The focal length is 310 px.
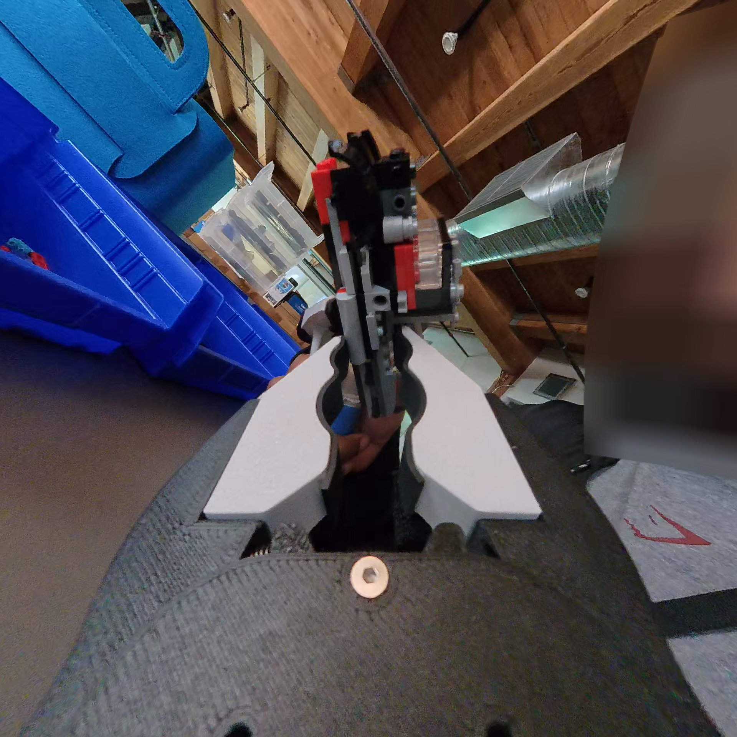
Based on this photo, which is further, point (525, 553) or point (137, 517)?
point (137, 517)

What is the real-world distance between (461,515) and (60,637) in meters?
0.14

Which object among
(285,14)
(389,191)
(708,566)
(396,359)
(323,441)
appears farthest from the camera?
(285,14)

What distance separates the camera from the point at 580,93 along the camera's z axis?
211.4 centimetres

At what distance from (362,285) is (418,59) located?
388.6 centimetres

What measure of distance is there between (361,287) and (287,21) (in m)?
4.55

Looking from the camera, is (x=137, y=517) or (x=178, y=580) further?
(x=137, y=517)

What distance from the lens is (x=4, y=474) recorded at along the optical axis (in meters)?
0.13

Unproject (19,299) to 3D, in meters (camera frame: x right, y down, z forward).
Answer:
(-0.194, -0.038, 0.172)

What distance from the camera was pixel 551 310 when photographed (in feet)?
13.66

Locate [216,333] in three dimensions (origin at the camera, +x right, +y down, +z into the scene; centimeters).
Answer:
(-25.1, -5.8, 51.0)

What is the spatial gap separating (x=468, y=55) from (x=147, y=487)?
357.3 centimetres

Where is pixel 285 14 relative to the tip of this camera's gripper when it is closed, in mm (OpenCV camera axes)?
(-812, -3456, 2883)

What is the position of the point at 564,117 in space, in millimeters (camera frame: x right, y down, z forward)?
(1458, -1867, 2301)

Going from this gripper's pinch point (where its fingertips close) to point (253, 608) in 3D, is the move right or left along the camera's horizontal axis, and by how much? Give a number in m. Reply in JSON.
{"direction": "left", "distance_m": 0.018}

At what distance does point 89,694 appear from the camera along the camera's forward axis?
0.137 feet

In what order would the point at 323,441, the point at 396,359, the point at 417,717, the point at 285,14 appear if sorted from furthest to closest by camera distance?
the point at 285,14 → the point at 396,359 → the point at 323,441 → the point at 417,717

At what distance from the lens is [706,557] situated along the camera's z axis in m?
0.20

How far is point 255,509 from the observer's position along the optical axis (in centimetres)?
6.4

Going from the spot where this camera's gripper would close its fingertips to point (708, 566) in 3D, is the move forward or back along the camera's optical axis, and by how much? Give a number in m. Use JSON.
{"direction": "forward", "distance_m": 0.040}

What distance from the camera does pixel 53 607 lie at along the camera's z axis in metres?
0.11

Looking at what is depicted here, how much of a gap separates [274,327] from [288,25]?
4.13m

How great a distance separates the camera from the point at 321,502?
2.85 inches

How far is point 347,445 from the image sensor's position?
0.22 metres

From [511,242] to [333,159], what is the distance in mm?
2565

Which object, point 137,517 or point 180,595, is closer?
point 180,595

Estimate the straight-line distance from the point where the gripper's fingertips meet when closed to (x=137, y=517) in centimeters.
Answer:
15.5
